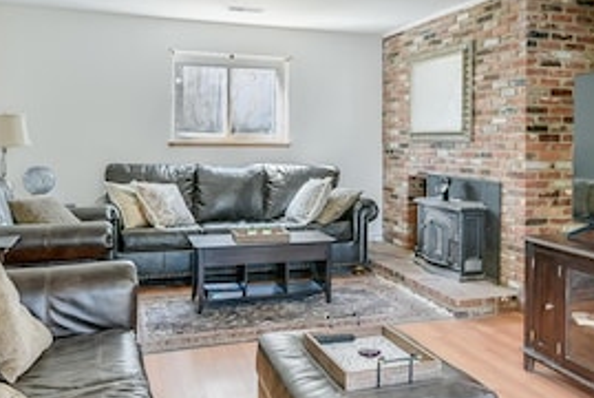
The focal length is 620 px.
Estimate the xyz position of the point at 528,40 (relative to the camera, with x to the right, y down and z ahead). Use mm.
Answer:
(1624, -1101, 4083)

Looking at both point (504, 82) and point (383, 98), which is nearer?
point (504, 82)

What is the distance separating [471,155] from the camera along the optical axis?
16.0 ft

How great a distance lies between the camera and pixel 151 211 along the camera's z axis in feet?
17.3

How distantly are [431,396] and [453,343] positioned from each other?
1.93 metres

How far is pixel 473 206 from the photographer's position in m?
4.67

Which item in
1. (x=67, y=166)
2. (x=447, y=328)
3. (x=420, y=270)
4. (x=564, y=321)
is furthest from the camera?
(x=67, y=166)

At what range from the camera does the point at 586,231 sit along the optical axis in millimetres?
3224

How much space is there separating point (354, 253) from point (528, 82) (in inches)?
81.8

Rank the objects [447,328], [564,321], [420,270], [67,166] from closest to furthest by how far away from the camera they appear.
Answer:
[564,321] → [447,328] → [420,270] → [67,166]

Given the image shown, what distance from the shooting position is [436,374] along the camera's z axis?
2028 mm

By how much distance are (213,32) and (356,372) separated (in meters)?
4.86

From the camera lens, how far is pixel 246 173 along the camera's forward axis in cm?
591

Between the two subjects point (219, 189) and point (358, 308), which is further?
point (219, 189)

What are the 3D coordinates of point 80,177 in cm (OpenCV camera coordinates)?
(-193, -23, 604)

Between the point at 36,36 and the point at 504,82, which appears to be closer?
the point at 504,82

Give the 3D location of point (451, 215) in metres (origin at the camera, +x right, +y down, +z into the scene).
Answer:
(1.23, 0.12, 4.79)

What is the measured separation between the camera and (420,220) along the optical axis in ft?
17.8

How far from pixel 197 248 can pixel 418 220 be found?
213 cm

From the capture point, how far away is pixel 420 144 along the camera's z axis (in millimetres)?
5772

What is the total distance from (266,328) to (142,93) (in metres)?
3.05

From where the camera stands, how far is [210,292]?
467cm

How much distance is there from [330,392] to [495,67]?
3.28 meters
